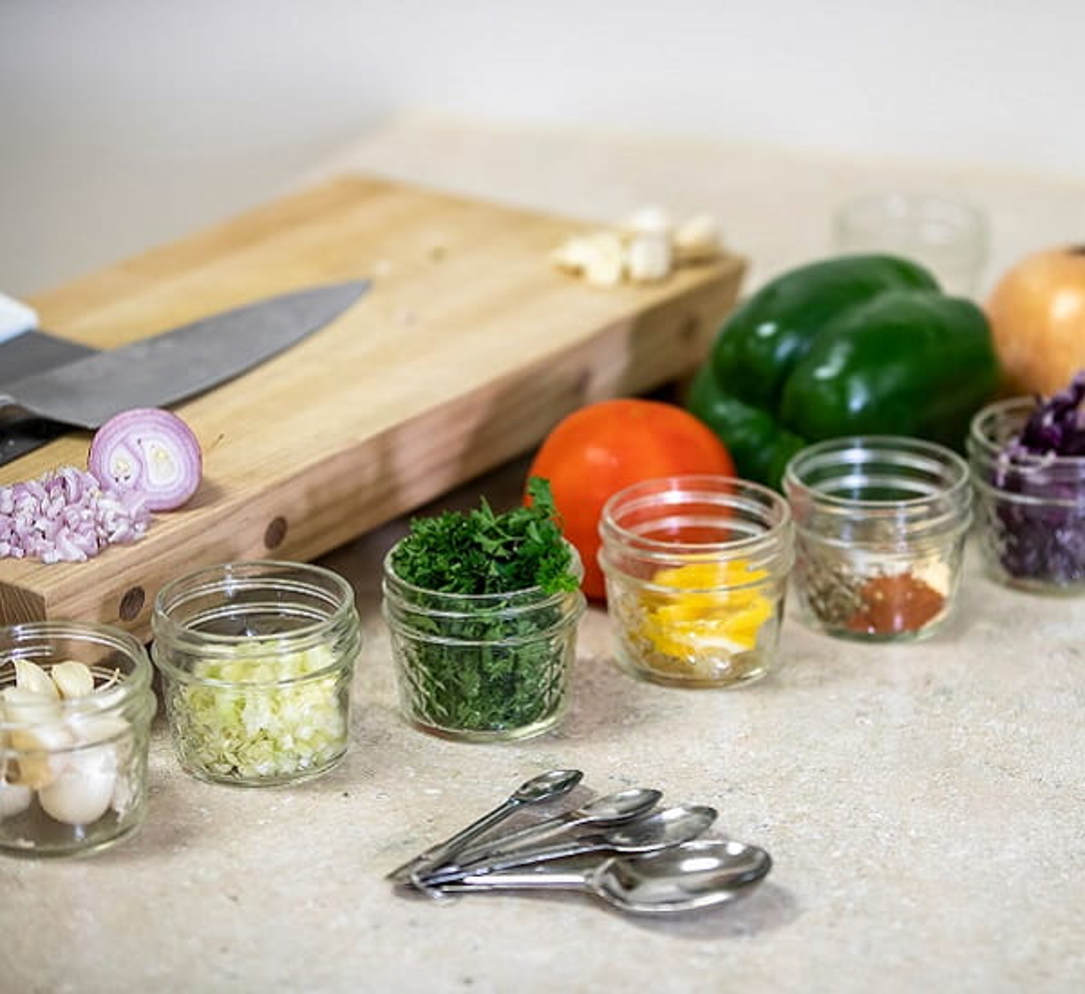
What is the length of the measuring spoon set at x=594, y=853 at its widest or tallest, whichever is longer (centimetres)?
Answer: 12.0 cm
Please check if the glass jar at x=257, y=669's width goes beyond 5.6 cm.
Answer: yep
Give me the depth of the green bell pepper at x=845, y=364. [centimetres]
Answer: 115.0 cm
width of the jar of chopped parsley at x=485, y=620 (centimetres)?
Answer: 6.6 cm
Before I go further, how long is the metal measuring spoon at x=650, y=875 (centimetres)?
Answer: 10.3 cm
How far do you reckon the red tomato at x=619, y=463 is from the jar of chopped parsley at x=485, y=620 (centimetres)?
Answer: 13.4 cm
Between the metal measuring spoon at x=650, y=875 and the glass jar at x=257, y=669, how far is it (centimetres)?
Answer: 15.0 cm
